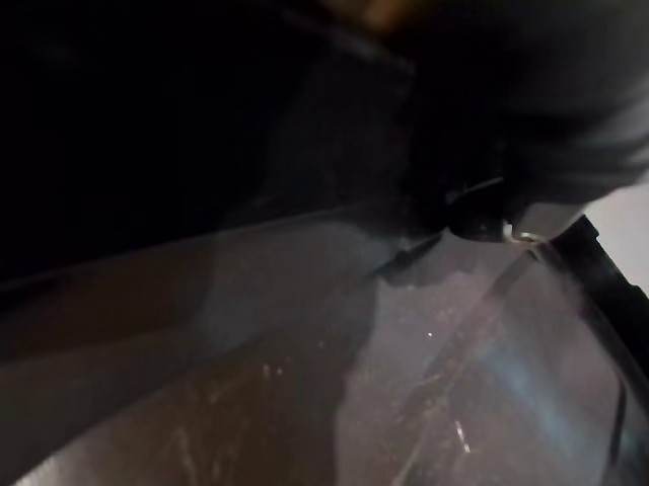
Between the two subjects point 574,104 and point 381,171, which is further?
point 381,171

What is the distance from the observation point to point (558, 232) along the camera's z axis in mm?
80

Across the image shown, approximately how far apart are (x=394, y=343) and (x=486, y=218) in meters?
0.043

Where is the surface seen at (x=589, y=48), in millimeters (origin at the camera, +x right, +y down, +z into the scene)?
(41, -33, 49)

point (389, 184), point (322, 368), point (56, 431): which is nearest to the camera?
point (56, 431)

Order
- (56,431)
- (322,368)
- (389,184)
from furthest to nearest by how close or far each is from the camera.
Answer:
(389,184), (322,368), (56,431)

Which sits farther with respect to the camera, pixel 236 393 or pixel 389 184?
pixel 389 184

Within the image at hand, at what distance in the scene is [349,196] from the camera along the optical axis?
0.074 m

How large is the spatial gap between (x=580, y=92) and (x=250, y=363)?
0.074 metres

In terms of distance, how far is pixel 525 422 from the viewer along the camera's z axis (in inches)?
4.13

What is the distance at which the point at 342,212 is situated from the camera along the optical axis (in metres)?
0.073

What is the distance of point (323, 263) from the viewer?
0.065 m

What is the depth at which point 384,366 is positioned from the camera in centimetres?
6.7

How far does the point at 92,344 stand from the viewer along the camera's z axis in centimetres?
4.0

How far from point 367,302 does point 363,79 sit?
0.167 ft

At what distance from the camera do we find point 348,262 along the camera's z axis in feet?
0.228

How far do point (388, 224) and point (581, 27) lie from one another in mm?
50

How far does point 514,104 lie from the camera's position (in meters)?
0.054

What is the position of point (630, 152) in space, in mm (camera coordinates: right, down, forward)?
(54, -18, 55)

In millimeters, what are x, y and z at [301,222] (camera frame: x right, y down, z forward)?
(-7, -7, 66)

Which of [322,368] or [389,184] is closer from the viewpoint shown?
[322,368]

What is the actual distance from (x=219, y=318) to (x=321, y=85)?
0.053 metres
